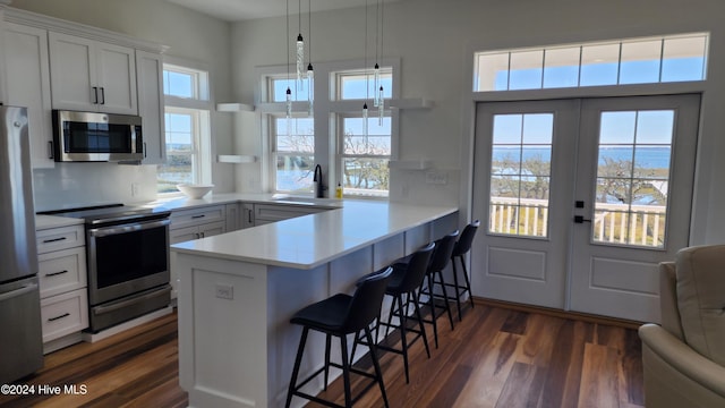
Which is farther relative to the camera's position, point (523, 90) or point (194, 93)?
point (194, 93)

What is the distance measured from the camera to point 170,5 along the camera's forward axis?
4.73m

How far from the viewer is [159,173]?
4.88 metres

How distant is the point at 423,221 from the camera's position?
3592 millimetres

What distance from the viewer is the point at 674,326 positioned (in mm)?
2152

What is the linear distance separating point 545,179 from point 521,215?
394mm

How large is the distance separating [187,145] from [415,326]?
3164 mm

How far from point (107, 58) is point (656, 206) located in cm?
467

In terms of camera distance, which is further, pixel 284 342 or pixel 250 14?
pixel 250 14

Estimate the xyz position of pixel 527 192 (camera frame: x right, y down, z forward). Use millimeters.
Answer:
(1517, -109, 4359)

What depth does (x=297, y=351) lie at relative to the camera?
2562 mm

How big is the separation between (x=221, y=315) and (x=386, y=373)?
1200 millimetres

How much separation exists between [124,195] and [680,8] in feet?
16.1

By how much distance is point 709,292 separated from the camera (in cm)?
201

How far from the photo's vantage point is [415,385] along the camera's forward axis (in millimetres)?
2926

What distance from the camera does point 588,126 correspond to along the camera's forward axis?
4066mm

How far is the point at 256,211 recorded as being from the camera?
16.1 feet

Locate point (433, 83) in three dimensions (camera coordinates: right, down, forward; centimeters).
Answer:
(68, -115, 452)

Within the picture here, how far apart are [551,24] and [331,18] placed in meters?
2.16

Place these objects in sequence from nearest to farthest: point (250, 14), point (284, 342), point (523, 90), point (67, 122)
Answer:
point (284, 342)
point (67, 122)
point (523, 90)
point (250, 14)

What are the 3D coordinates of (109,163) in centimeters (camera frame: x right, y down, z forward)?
(-227, -36, 424)

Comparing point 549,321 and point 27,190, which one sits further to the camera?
point 549,321

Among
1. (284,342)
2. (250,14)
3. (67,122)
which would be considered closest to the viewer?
(284,342)
